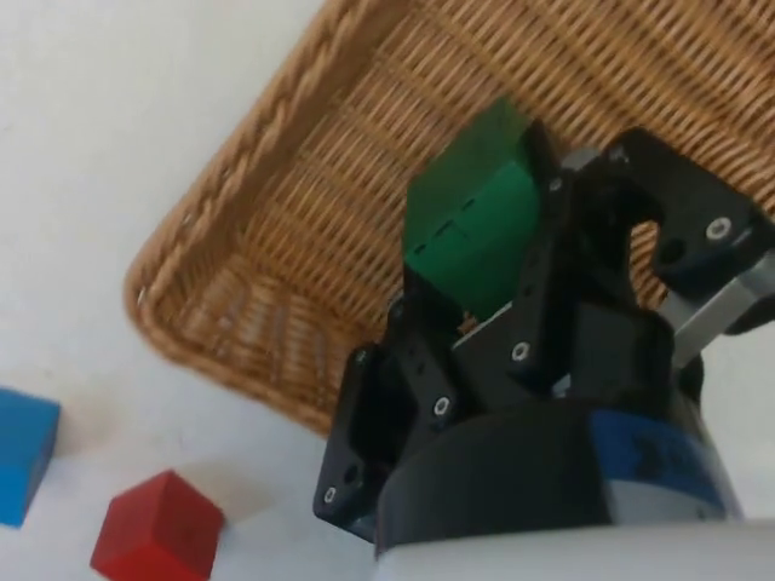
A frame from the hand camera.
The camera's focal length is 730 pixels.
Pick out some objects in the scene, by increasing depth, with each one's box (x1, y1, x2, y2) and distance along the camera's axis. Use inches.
1. wicker basket: [126, 0, 775, 433]; 13.5 in
2. blue cube: [0, 389, 61, 528]; 15.6 in
3. red cube: [91, 471, 224, 581]; 16.4 in

